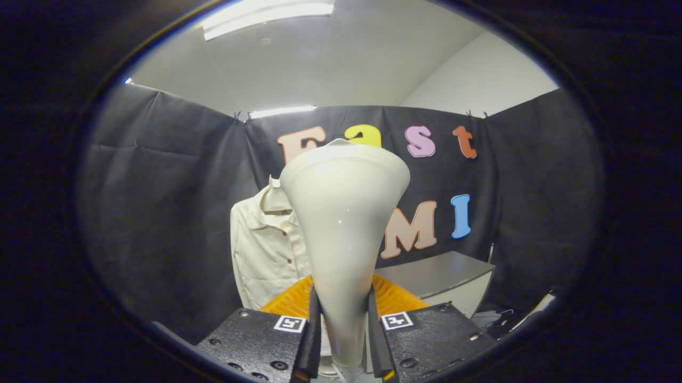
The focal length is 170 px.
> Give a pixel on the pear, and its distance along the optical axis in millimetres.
Pear not visible.
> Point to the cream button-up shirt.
<266, 250>
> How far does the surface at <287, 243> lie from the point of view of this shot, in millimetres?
460
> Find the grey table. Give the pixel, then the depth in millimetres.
<447, 276>, 459 mm
